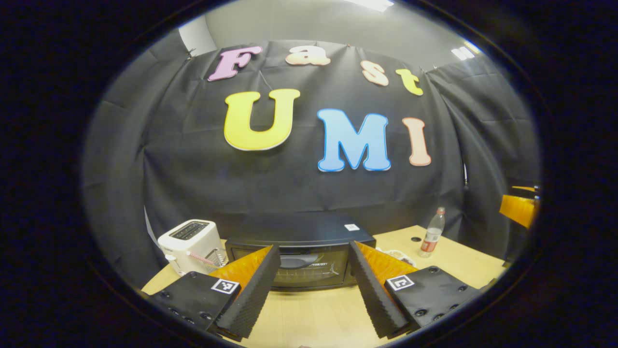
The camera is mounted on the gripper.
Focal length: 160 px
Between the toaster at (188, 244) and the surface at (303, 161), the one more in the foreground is the toaster at (188, 244).
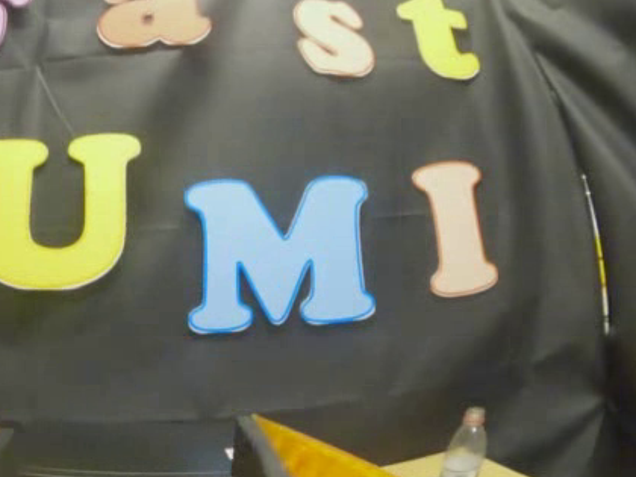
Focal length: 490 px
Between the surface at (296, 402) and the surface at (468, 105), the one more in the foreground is the surface at (296, 402).
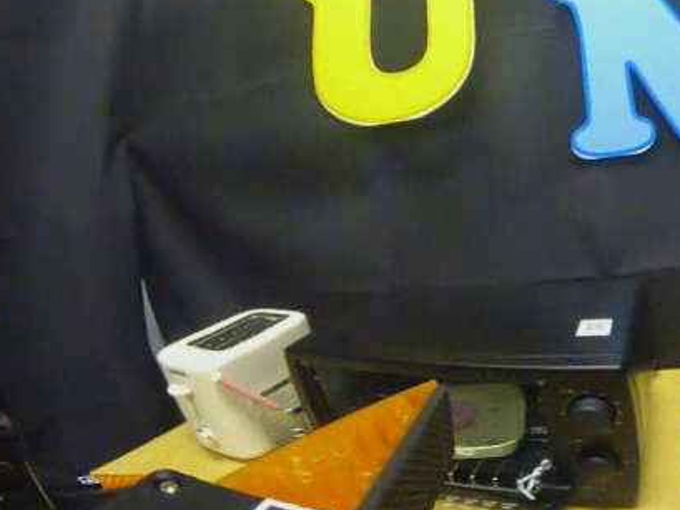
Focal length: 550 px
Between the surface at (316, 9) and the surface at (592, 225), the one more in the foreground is the surface at (592, 225).
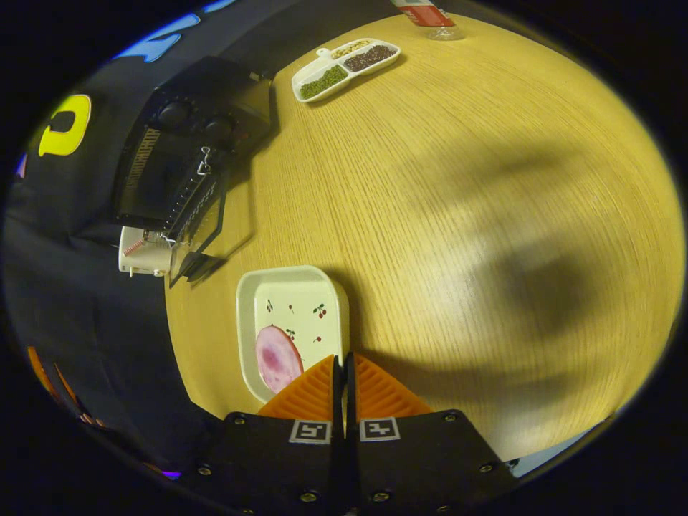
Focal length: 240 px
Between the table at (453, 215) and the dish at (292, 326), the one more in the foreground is the table.
